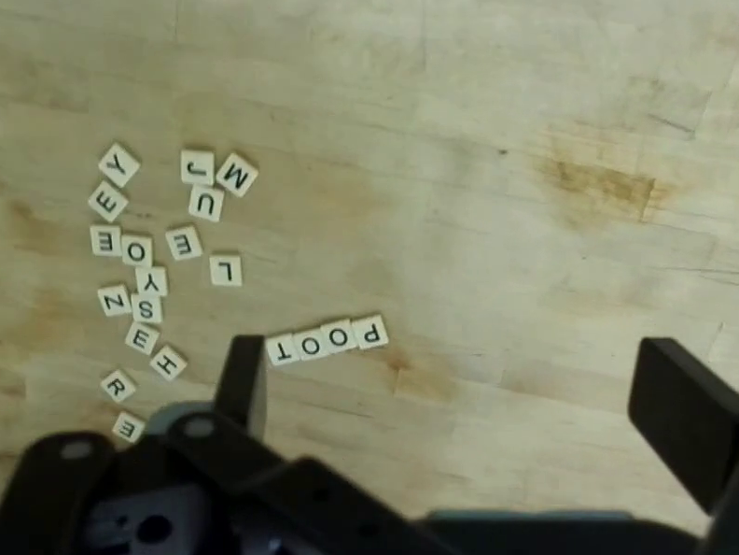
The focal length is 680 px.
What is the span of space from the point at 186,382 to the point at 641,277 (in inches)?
11.03

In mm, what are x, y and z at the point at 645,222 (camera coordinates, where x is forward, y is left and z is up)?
(371, -143, 28)

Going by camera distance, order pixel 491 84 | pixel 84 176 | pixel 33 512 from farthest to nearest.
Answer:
pixel 84 176
pixel 491 84
pixel 33 512

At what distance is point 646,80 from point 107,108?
0.924 feet

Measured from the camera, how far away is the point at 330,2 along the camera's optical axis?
345 mm

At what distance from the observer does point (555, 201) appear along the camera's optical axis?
0.371 meters

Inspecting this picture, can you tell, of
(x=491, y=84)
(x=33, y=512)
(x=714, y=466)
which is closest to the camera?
(x=33, y=512)

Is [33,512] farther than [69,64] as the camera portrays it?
No

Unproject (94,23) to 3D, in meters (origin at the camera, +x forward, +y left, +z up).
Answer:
(0.359, 0.147, 0.136)

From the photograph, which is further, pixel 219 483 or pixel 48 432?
pixel 48 432

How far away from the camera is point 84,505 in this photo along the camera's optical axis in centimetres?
9.2

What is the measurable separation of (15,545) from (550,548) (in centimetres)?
6.9

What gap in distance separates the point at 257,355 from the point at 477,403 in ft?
0.979

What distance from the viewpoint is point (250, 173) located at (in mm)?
378

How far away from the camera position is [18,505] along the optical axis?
0.091 metres

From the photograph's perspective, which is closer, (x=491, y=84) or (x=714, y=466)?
(x=714, y=466)

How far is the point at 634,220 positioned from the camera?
0.371m

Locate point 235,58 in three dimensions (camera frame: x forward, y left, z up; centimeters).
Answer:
(35.9, 7.1, 11.5)

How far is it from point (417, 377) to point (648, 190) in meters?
0.165

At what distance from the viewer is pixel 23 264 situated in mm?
418

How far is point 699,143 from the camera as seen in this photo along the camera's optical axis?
354 mm

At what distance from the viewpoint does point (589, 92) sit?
1.147 feet

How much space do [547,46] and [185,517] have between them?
0.987 ft
